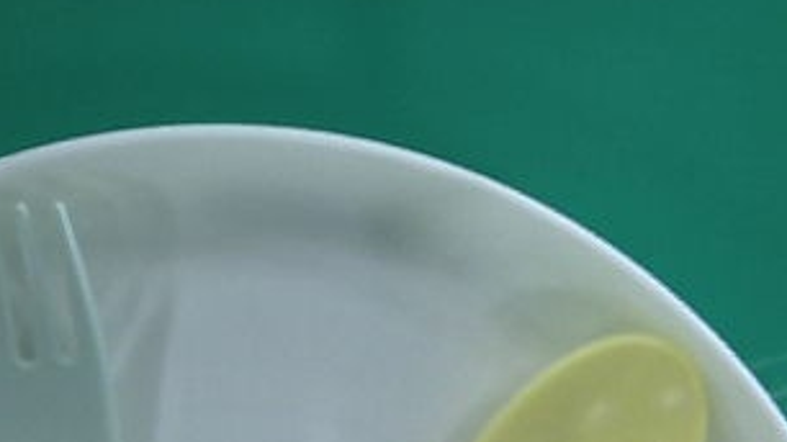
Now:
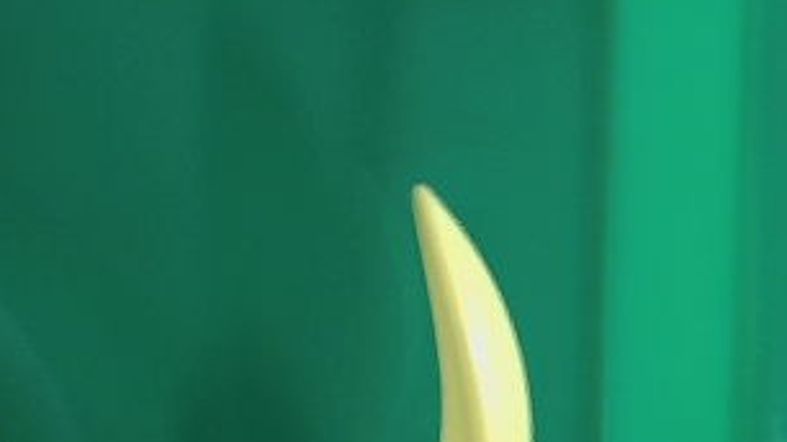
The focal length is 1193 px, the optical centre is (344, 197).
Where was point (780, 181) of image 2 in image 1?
out of view
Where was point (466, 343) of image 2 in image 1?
out of view
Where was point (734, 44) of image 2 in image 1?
out of view
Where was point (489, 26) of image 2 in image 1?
out of view
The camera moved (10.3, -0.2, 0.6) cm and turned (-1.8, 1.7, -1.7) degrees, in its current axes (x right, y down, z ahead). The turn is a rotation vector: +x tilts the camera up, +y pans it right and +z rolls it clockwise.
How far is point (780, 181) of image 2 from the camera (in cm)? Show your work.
Match in image 1: out of view, so can't triangulate
Depth ≈ 15.6 cm
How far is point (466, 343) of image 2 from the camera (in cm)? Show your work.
Match in image 1: out of view, so can't triangulate
Depth ≈ 15.1 cm
